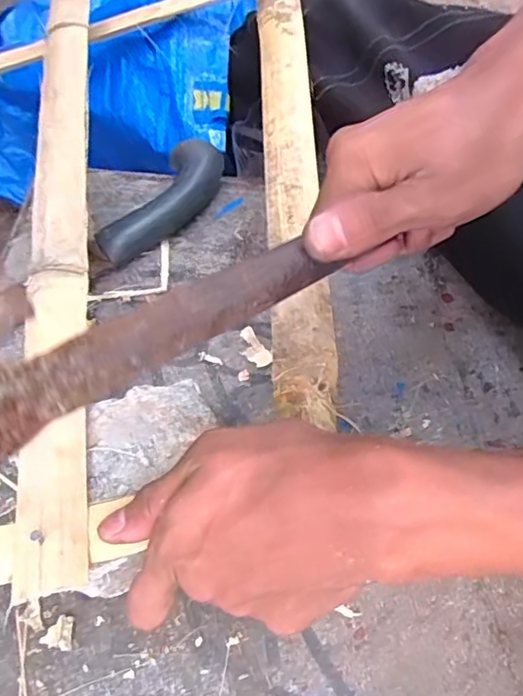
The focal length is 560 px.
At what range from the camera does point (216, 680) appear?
307 millimetres

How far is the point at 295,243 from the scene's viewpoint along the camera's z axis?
0.240 metres

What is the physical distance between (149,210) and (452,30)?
263mm

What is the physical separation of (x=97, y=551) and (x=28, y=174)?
653mm

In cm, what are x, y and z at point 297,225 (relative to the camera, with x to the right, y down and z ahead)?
(2.3, -7.4, 34.9)

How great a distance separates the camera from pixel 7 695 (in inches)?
12.20

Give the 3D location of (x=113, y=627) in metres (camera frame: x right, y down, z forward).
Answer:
(-0.086, 0.165, 0.325)

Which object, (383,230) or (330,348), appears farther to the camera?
(330,348)

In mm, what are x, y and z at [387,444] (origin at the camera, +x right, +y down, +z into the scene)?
(49, 37, 209)

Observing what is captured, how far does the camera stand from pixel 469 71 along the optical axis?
0.261 metres

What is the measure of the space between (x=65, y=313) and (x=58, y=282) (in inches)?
0.81

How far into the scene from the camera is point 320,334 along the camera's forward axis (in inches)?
12.02

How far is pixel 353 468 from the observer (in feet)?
0.676

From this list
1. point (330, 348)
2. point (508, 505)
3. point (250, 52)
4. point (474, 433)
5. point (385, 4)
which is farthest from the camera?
point (250, 52)

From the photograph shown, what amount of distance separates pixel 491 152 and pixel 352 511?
16.4cm

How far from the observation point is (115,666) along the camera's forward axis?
314 millimetres

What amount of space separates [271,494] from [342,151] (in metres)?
0.153

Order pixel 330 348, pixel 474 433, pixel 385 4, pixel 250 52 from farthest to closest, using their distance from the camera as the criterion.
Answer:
pixel 250 52, pixel 385 4, pixel 474 433, pixel 330 348

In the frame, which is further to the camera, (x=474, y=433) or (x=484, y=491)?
(x=474, y=433)

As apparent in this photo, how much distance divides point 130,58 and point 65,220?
1.031ft

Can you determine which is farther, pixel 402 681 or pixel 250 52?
pixel 250 52

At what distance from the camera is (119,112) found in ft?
2.041

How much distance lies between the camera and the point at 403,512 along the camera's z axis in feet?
0.650
